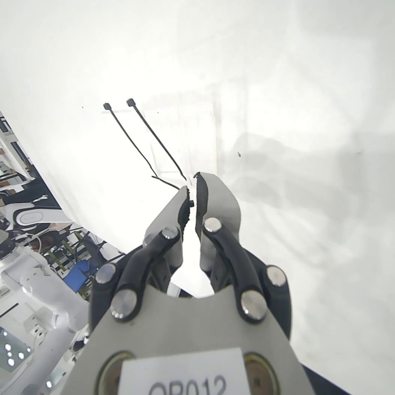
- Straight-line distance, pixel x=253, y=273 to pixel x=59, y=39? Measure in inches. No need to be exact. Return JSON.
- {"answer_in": 12}
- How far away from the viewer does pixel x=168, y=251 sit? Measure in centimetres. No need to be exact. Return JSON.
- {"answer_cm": 8}
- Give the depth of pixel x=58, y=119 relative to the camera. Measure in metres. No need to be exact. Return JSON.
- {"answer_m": 0.29}
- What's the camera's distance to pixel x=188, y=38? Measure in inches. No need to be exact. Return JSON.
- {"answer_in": 4}
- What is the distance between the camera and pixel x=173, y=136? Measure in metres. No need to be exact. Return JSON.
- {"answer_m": 0.17}
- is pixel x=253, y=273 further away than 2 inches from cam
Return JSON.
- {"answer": true}
